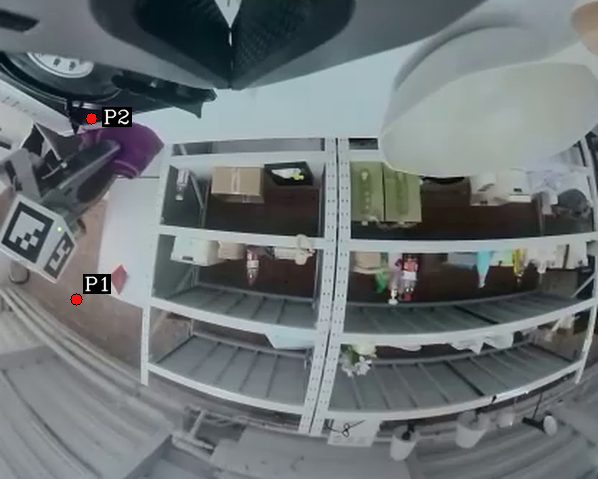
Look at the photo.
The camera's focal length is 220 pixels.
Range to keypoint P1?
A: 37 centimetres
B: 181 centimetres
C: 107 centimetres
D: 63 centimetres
B

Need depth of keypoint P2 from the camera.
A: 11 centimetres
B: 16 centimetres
B

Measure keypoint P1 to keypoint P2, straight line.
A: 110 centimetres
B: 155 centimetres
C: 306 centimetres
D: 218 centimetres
C

